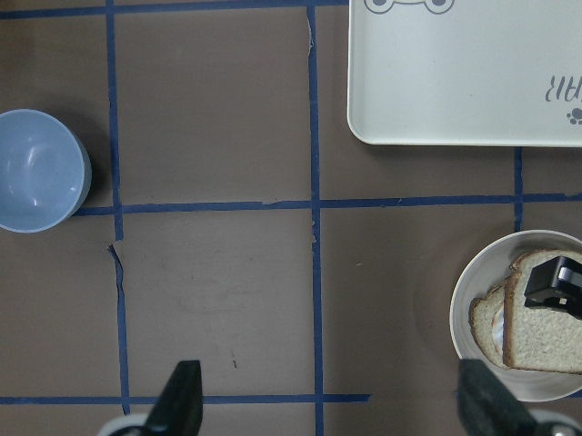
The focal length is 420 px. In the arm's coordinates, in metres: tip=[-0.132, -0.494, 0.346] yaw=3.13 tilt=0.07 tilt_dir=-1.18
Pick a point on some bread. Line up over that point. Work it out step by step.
Bread: at (542, 338)
Going straight down, the gripper lands at: (312, 255)
Offset right in the picture: about 0.250 m
Offset up in the picture: about -0.087 m
Picture right, in the arm's axes = (cos(yaw), sin(yaw)) = (cos(3.13), sin(3.13)) = (-1.000, 0.012)
Picture up, in the arm's axes = (-sin(yaw), cos(yaw)) = (-0.012, -1.000)
Move = offset right * picture right + offset up * picture up = 0.250 * (-1.000, 0.012) + (-0.087) * (-0.012, -1.000) = (-0.249, 0.090) m
Goal = tip + move = (-0.132, -0.494) + (-0.249, 0.090) = (-0.381, -0.404) m
Distance to move = sqrt((-0.249)^2 + 0.090^2) = 0.265 m
Already lined up (within 0.02 m)? 0.265 >= 0.02, so no
